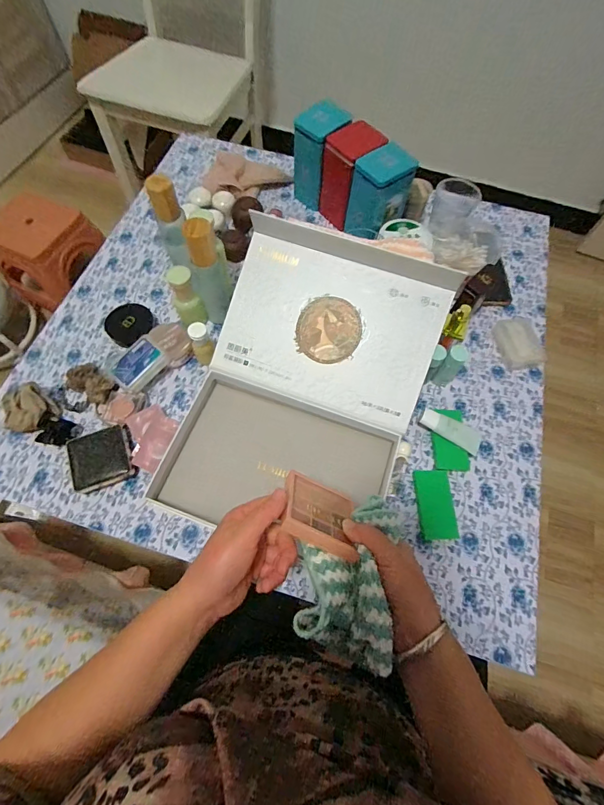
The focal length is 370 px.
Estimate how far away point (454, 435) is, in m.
0.52
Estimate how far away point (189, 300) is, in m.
0.54
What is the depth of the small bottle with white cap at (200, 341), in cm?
54.6
